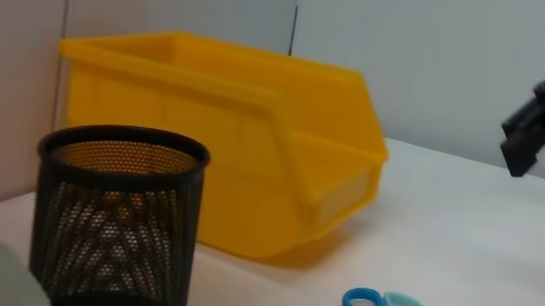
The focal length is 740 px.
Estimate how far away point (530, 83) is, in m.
0.855
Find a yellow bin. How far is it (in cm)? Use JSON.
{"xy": [249, 143], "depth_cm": 48.7}
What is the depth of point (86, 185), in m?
0.337
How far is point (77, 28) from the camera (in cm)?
59.3
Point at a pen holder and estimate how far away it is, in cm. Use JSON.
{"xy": [115, 234], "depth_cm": 34.4}
